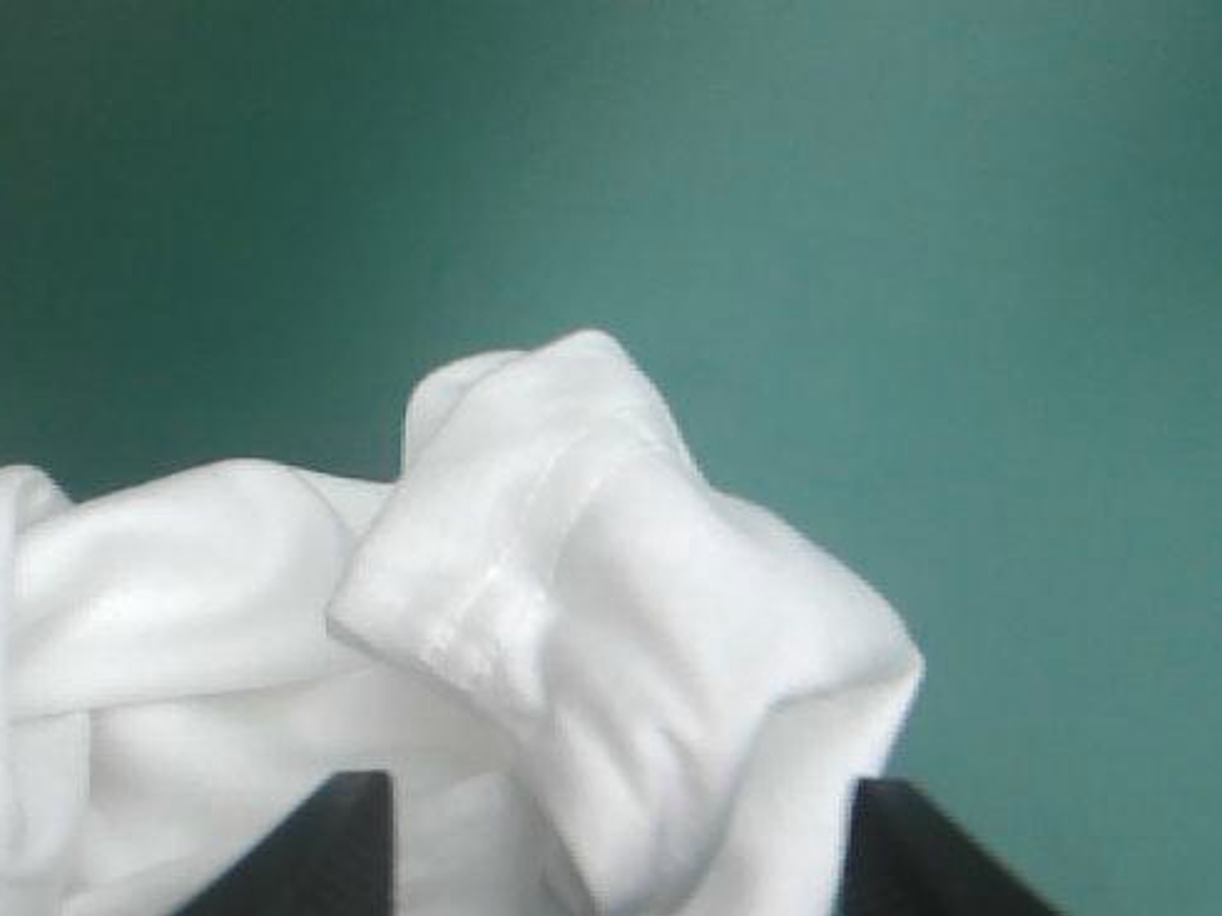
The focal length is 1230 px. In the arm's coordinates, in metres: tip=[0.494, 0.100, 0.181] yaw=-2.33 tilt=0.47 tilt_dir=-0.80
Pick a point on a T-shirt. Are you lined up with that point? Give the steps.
T-shirt: pixel (561, 645)
Where the gripper would land: (617, 850)
Error right in the image: about -0.007 m
Error up in the image: about 0.021 m
Image right, in the arm's axes = (cos(yaw), sin(yaw)) = (cos(-2.33), sin(-2.33)) = (-0.688, -0.725)
Image up, in the arm's axes = (-sin(yaw), cos(yaw)) = (0.725, -0.688)
Move = error right * image right + error up * image up = -0.007 * (-0.688, -0.725) + 0.021 * (0.725, -0.688) = (0.020, -0.009) m
Target = tip + move = (0.494, 0.100) + (0.020, -0.009) = (0.514, 0.091) m
Distance to move = sqrt(0.020^2 + (-0.009)^2) = 0.022 m
Lined up (within 0.02 m)? 0.022 >= 0.02, so no
